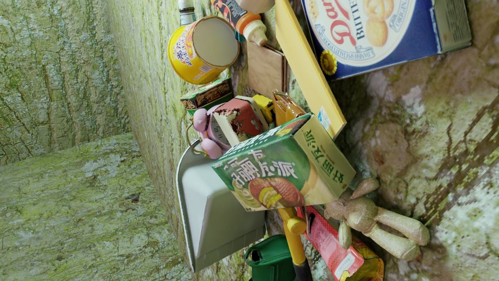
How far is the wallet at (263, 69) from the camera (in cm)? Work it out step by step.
Edge pixels: (267, 46), (270, 99)
Physical size ≈ 9.8 cm
Size in pixels = √((270 - 267)² + (99 - 46)²) = 53 px
Focal length ≈ 360 px
Depth = focal length · physical size / size in pixels = 360 · 9.8 / 53 = 66.6 cm
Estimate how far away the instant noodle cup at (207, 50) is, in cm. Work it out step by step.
Edge pixels: (171, 65), (236, 39)
Physical size ≈ 15.1 cm
Size in pixels = √((236 - 171)² + (65 - 39)²) = 70 px
Depth = focal length · physical size / size in pixels = 360 · 15.1 / 70 = 77.7 cm
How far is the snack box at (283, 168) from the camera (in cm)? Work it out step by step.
Edge pixels: (232, 194), (338, 148)
Physical size ≈ 18.5 cm
Size in pixels = √((338 - 232)² + (194 - 148)²) = 116 px
Depth = focal length · physical size / size in pixels = 360 · 18.5 / 116 = 57.4 cm
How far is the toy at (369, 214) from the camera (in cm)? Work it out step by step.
Edge pixels: (343, 193), (412, 260)
Physical size ≈ 13.1 cm
Size in pixels = √((412 - 343)² + (260 - 193)²) = 96 px
Depth = focal length · physical size / size in pixels = 360 · 13.1 / 96 = 49.1 cm
